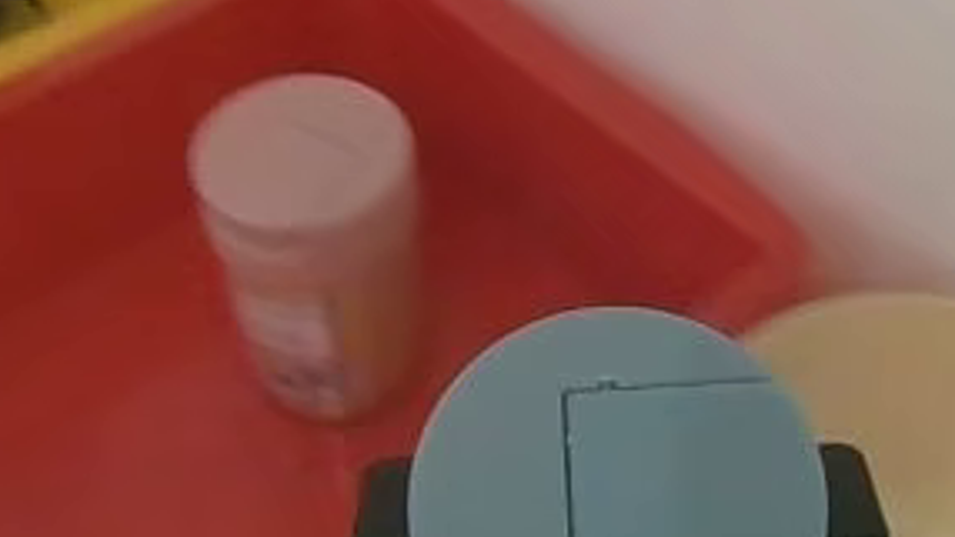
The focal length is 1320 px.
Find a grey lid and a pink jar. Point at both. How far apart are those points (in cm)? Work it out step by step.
Grey lid: pixel (619, 478), depth ≈ 15.2 cm
Pink jar: pixel (302, 165), depth ≈ 28.0 cm
Difference in the image plane ≈ 7.5 cm
Depth difference = 28.0 - 15.2 = 12.8 cm
Distance = sqrt(difference in the image plane^2 + depth difference^2) = sqrt(7.5^2 + 12.8^2) = 14.8 cm
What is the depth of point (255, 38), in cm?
36.8
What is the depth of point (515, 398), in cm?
15.8
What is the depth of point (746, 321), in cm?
27.9
